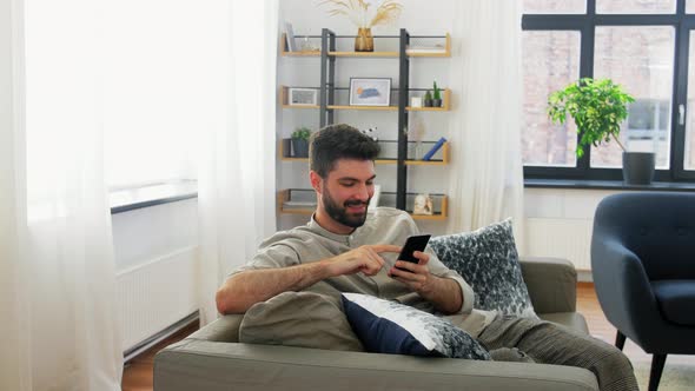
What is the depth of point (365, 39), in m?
5.75
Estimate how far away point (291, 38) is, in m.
5.77
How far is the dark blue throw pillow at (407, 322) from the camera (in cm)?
189.2
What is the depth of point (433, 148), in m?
5.70
